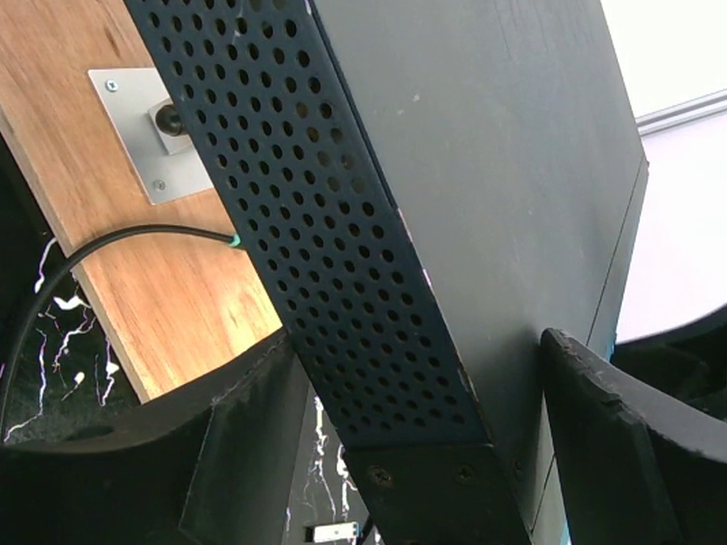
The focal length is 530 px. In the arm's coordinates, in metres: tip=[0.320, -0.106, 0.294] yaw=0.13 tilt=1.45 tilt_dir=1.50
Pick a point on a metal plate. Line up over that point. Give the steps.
Metal plate: pixel (127, 92)
Spot straight below the gripper: (427, 343)
Error right in the picture ≈ 0.007 m, after correcting for the viewing angle (in raw pixels, the point is left of the landing spot)
Error up in the picture ≈ 0.240 m
Picture right, in the arm's axes = (cos(yaw), sin(yaw)) = (cos(0.13), sin(0.13)) = (0.992, 0.130)
Picture up, in the arm's axes = (-sin(yaw), cos(yaw)) = (-0.130, 0.992)
Move = error right × picture right + error up × picture up = 0.007 × (0.992, 0.130) + 0.240 × (-0.130, 0.992) = (-0.024, 0.239) m
Target = tip + move = (0.320, -0.106) + (-0.024, 0.239) = (0.296, 0.133) m
Distance to move = √((-0.024)² + 0.239²) = 0.240 m
Already lined up (within 0.02 m)? 0.240 ≥ 0.02, so no
